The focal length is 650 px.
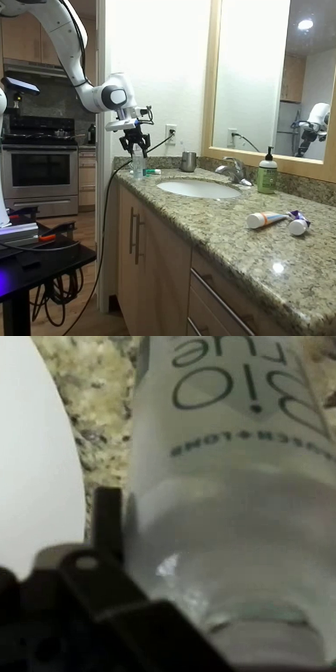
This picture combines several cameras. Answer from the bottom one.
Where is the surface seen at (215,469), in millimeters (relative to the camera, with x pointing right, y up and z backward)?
(10, 8, -140)

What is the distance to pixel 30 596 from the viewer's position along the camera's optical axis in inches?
4.71

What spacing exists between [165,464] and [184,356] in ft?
0.160

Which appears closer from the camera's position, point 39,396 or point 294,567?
point 294,567

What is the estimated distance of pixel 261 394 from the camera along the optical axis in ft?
0.531

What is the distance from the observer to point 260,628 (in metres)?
0.124

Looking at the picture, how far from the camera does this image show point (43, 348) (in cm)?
25.6

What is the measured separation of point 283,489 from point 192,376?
52 mm

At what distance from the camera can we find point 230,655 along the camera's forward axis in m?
0.121

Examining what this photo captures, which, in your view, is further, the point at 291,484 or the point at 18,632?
the point at 291,484

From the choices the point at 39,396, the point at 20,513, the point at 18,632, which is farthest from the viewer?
the point at 20,513

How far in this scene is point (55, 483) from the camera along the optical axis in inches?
12.95

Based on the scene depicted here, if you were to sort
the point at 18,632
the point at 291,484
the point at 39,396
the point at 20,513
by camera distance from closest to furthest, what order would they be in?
the point at 18,632
the point at 291,484
the point at 39,396
the point at 20,513

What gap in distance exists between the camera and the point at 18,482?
36.9 centimetres

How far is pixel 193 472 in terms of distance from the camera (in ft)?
0.466

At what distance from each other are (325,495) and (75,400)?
0.157 m

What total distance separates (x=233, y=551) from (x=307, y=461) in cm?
2.9

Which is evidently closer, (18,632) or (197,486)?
(18,632)

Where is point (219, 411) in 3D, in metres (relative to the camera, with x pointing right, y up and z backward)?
(0.012, 0.022, -0.157)

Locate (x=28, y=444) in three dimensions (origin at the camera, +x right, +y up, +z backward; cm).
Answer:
(-7.6, 3.2, -34.5)

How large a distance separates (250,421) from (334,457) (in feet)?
0.070

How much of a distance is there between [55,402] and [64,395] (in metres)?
0.012

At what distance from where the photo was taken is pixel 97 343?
0.251 meters
